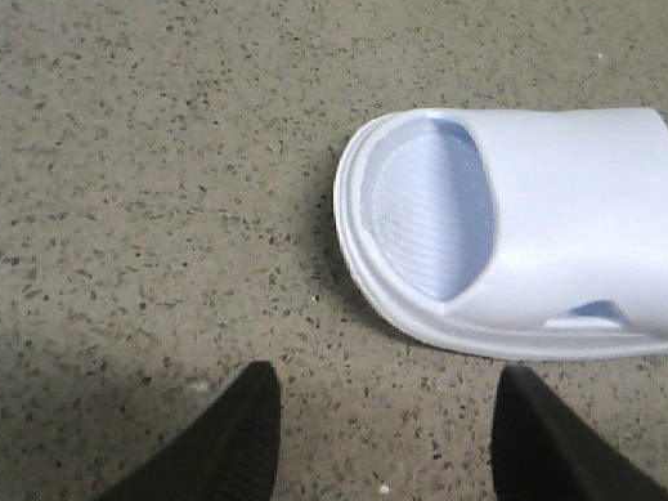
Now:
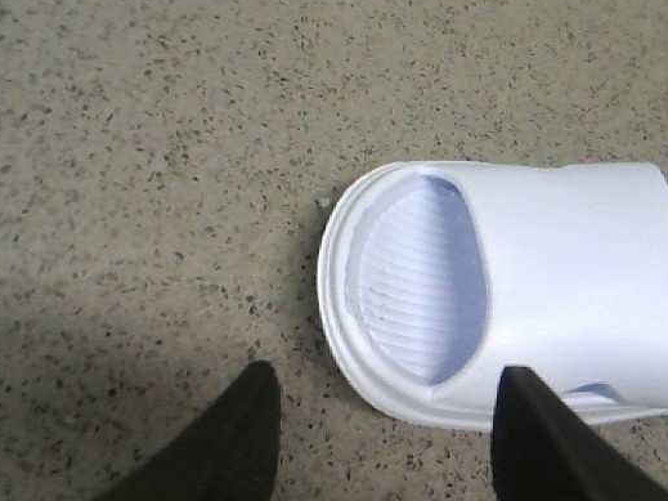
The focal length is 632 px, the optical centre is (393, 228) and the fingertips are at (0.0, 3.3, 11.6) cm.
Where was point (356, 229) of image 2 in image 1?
[368, 157]
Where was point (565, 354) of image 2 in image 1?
[569, 273]
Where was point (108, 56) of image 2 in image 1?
[132, 11]
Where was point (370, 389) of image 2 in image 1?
[386, 304]
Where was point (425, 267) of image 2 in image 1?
[435, 204]
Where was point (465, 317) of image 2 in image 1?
[473, 248]
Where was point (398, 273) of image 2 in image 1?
[409, 207]
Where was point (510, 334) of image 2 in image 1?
[517, 253]
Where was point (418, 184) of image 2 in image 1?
[427, 129]
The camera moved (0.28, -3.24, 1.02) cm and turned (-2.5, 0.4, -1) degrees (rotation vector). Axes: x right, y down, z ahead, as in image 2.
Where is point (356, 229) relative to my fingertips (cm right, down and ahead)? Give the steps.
Same point in image 1: (368, 157)
Lens distortion: small
With the camera's turn undone = (368, 157) rotated by (2.5, -0.4, 1) degrees = (365, 128)
Parallax in y = 128 - 229 = -101 px
Pixels from centre = 128 - 228 = -100 px
Depth = (focal length * move down - pixels from centre * move ahead) / parallax = (632 * (-3.24) - (-100) * 1.02) / (-101) = (-2047.68 - (-102)) / (-101) = -1945.68 / (-101) = 19.3 cm
Right of the camera = (x - centre x) * depth / focal length = (356 - 393) * 19.3 / 632 = -1.1 cm
Down from the camera = (y - centre y) * depth / focal length = (229 - 228) * 19.3 / 632 = 0.0 cm
From the fingertips = (right, down, depth) - fingertips = (-1.1, 0.0, 19.3) - (0.0, 3.3, 11.6) = (-1.1, -3.3, 7.7) cm
If I closed now, would that point be between the fingertips? no
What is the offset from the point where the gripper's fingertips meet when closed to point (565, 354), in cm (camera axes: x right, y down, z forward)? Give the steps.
Same point in image 1: (569, 273)
Lens distortion: small
With the camera's turn undone = (569, 273) rotated by (2.5, -0.4, 1) degrees = (563, 248)
Parallax in y = 248 - 354 = -106 px
Pixels from centre = 248 - 228 = 20 px
Depth = (focal length * move down - pixels from centre * move ahead) / parallax = (632 * (-3.24) - 20 * 1.02) / (-106) = (-2047.68 - 20.4) / (-106) = -2068.08 / (-106) = 19.5 cm
Right of the camera = (x - centre x) * depth / focal length = (565 - 393) * 19.5 / 632 = 5.3 cm
Down from the camera = (y - centre y) * depth / focal length = (354 - 228) * 19.5 / 632 = 3.9 cm
From the fingertips = (right, down, depth) - fingertips = (5.3, 3.9, 19.5) - (0.0, 3.3, 11.6) = (5.3, 0.6, 7.9) cm
If I closed now, would that point be between the fingertips? no
